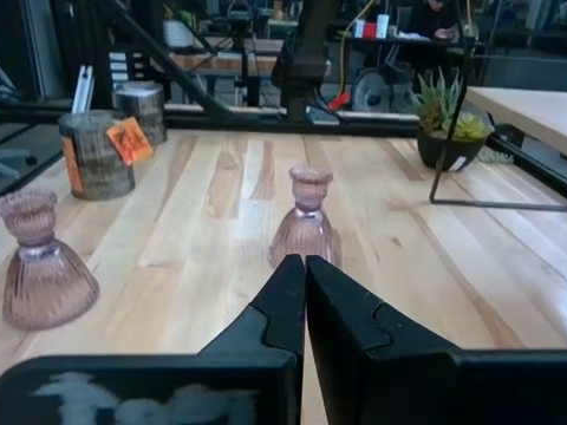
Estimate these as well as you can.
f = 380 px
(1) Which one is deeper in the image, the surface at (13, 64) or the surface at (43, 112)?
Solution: The surface at (13, 64)
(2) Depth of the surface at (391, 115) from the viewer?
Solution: 82.8 centimetres
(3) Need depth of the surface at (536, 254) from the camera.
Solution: 40.5 centimetres
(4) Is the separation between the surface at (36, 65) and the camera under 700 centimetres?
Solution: Yes
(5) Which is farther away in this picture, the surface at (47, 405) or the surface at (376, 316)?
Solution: The surface at (376, 316)
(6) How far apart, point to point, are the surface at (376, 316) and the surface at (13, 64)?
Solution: 394.3 centimetres
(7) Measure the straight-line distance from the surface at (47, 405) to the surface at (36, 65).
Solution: 406.3 centimetres
